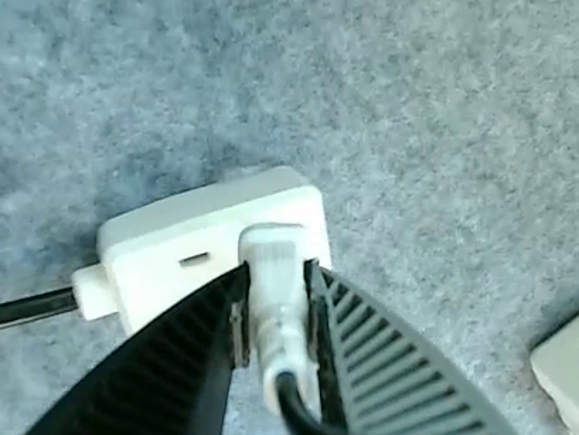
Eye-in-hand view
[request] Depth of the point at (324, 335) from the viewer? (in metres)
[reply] Estimated at 0.107 metres.
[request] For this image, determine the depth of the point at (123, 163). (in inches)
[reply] Roughly 5.6 inches.
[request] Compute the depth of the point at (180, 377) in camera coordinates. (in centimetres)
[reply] About 9.8 centimetres.
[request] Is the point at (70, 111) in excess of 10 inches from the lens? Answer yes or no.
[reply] no
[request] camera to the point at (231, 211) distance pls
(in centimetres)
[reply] I'd estimate 13.5 centimetres.
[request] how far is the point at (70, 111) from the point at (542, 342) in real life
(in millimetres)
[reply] 165 millimetres or so.
